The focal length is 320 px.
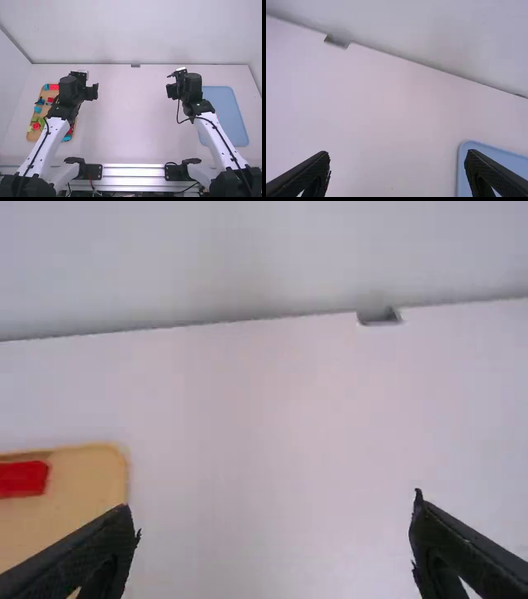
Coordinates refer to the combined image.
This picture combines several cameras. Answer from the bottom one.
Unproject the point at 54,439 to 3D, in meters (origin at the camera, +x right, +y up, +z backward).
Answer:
(-0.250, -0.043, -0.369)

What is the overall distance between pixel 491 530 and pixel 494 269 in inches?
14.97

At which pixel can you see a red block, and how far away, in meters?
(22, 478), 0.322 meters

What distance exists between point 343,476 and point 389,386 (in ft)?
0.466

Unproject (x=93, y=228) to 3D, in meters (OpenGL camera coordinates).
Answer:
(-0.200, 0.196, -0.357)

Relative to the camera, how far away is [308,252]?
16.52 inches

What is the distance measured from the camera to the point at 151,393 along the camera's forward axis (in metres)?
0.405

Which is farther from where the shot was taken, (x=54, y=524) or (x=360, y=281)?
(x=360, y=281)

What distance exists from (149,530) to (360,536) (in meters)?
0.213

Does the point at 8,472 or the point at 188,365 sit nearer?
the point at 8,472

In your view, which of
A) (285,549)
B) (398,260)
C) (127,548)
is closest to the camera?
(127,548)

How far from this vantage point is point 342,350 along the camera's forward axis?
1.477 ft

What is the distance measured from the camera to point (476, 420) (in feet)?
1.300

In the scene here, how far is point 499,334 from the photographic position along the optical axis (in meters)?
0.474

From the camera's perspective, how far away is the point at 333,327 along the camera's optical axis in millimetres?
474

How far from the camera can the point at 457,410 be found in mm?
404

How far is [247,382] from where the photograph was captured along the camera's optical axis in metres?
0.418

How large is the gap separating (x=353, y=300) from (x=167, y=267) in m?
0.274
